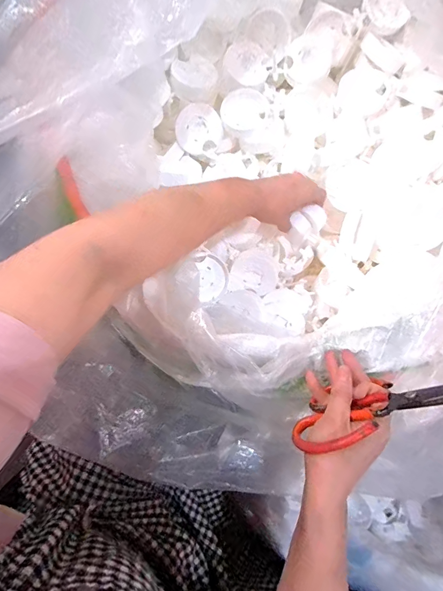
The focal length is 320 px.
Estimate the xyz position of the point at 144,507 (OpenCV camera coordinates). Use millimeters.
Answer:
(-102, 281, 430)

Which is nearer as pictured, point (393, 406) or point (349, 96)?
point (393, 406)

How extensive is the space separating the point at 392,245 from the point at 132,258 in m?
0.395

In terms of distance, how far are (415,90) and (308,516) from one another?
23.73 inches

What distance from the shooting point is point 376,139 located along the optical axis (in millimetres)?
511

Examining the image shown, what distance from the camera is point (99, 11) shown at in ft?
0.871

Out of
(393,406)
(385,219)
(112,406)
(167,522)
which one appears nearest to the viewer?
(393,406)

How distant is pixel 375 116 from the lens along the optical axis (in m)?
0.513

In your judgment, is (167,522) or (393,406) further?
(167,522)

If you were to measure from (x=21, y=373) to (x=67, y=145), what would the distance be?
10.39 inches

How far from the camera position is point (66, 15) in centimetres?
26.0

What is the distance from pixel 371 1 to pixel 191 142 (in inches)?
13.31

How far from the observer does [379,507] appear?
681mm

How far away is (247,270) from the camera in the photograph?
0.500 m

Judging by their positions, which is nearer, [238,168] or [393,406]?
[393,406]

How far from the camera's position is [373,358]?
0.362 meters

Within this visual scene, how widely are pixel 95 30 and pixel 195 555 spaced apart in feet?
1.941

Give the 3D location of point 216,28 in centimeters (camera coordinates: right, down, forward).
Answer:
(-0.8, -41.7, 50.6)

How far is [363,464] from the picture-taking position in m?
0.292

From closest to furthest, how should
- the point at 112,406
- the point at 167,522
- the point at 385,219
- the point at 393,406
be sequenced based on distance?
1. the point at 393,406
2. the point at 112,406
3. the point at 167,522
4. the point at 385,219

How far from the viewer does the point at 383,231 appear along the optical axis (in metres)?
0.497

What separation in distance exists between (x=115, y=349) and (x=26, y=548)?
216 millimetres

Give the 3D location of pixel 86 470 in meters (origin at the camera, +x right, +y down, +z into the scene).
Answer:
(-0.169, 0.217, 0.404)
